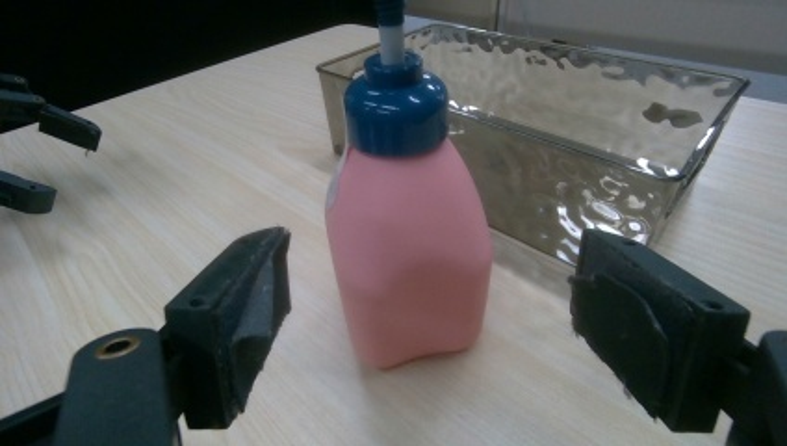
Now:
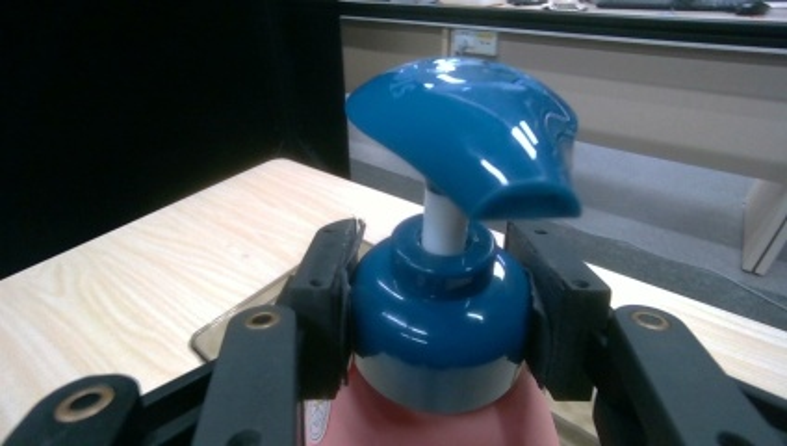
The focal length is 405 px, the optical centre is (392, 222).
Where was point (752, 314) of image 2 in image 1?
out of view
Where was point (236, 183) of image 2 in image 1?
[311, 38]
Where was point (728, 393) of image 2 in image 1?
on the gripper
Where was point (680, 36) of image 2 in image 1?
out of view
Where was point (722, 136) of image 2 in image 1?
out of view
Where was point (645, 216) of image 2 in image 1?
hidden
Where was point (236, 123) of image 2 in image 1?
[290, 28]
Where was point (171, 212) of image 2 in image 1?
[257, 56]
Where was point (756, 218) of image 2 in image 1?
out of view
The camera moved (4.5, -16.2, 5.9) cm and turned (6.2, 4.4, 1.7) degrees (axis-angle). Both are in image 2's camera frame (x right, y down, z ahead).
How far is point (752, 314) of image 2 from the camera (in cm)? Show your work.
Same point in image 1: out of view, so can't triangulate
Depth by eye ≈ 121.0 cm
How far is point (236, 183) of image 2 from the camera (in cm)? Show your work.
Same point in image 1: (311, 38)
Lens distortion: small
Without the rotation = (311, 38) rotated by (-6.2, -4.4, -1.7) degrees = (277, 89)
Shift in y = 89 - 183 = -94 px
Pixels from centre = 89 - 222 = -133 px
Depth = (focal length × move down - pixels from centre × move ahead) / shift = (405 × (-16.2) - (-133) × 5.9) / (-94) = (-6561 - (-784.7)) / (-94) = -5776.3 / (-94) = 61.5 cm
